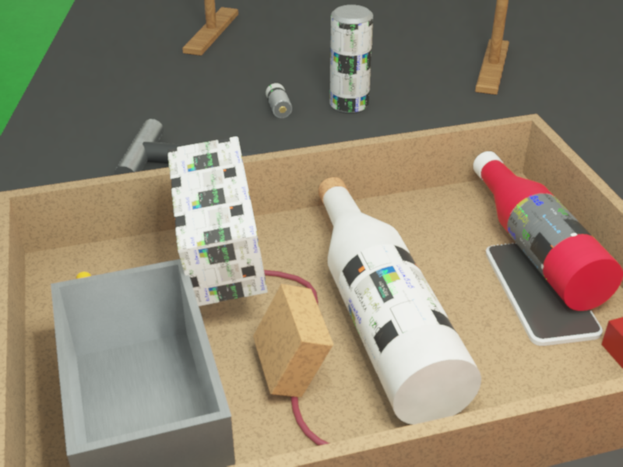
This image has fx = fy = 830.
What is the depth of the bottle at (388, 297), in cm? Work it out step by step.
True size ≈ 7.2 cm
Opposite edges: (351, 315), (425, 281)
Size in pixels = √((425 - 351)² + (315 - 281)²) = 81 px
Distance = focal length · true size / size in pixels = 830 · 7.2 / 81 = 73.8 cm
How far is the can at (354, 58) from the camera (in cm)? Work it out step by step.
True size ≈ 5.1 cm
Opposite edges: (330, 58), (370, 59)
Size in pixels = √((370 - 330)² + (59 - 58)²) = 40 px
Distance = focal length · true size / size in pixels = 830 · 5.1 / 40 = 105.8 cm
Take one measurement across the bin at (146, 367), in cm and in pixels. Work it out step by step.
True size ≈ 11.5 cm
Opposite edges: (60, 376), (214, 361)
Size in pixels = √((214 - 60)² + (376 - 361)²) = 155 px
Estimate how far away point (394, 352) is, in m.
0.668
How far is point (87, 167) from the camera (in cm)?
100.5
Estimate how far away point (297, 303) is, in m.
0.702
